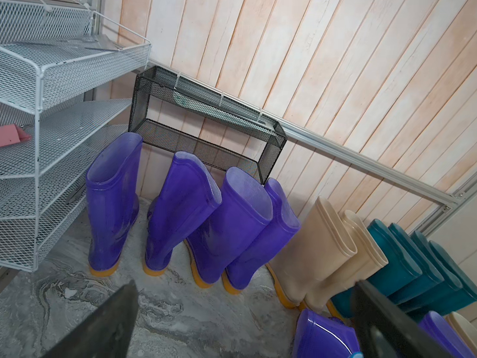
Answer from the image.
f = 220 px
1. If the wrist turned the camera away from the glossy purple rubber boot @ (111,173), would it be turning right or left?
right
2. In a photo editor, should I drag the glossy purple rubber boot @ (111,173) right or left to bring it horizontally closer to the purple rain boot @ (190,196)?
right
